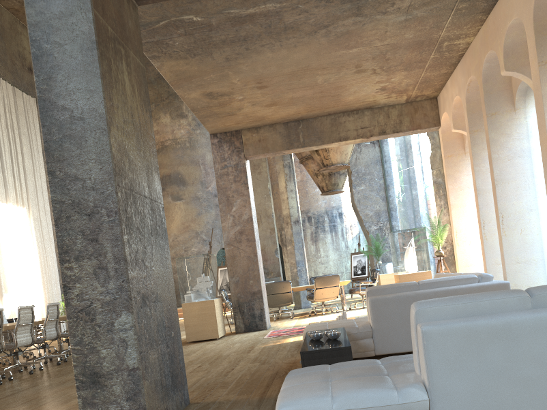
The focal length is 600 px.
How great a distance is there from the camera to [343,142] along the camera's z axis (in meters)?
11.5

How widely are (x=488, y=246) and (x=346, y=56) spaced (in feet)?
11.6

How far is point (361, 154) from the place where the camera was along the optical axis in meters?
17.9

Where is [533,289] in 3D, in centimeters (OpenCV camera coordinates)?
(119, 39, 275)

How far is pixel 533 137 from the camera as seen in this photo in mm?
28011

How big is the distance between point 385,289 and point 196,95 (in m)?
4.77

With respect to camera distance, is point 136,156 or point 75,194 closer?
point 75,194

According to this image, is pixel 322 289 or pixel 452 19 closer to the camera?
pixel 452 19

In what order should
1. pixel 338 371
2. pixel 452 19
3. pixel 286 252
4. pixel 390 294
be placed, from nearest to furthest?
pixel 338 371, pixel 390 294, pixel 452 19, pixel 286 252

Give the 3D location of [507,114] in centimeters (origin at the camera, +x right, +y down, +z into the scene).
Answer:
(316, -120, 846)

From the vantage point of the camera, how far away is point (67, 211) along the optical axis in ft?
12.5

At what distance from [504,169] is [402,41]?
221 centimetres

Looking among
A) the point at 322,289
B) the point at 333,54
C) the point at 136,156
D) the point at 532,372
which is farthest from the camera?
the point at 322,289

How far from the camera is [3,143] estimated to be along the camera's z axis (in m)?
19.5

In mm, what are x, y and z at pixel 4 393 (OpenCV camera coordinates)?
(-3152, 2198, 6699)

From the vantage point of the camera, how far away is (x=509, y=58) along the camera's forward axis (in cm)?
757

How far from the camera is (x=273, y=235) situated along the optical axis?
1840 cm

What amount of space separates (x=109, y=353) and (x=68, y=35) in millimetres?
2030

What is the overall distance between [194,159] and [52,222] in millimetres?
6531

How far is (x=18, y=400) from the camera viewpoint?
6014mm

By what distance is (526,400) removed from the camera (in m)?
2.54

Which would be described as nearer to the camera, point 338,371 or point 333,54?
point 338,371

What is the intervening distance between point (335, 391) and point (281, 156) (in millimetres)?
15242
